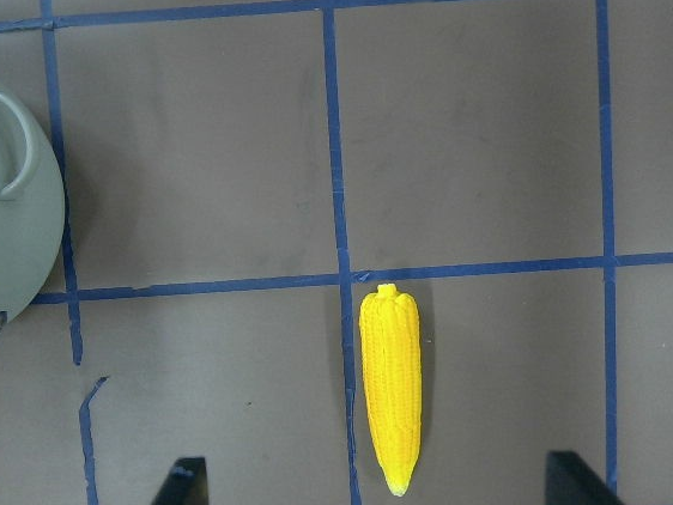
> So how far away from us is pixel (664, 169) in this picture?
494 millimeters
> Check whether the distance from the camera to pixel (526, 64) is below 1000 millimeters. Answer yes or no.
yes
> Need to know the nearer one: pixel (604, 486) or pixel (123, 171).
pixel (604, 486)
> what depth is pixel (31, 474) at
511 millimeters
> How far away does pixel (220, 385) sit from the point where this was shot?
506 millimeters
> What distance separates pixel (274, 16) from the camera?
482 millimeters
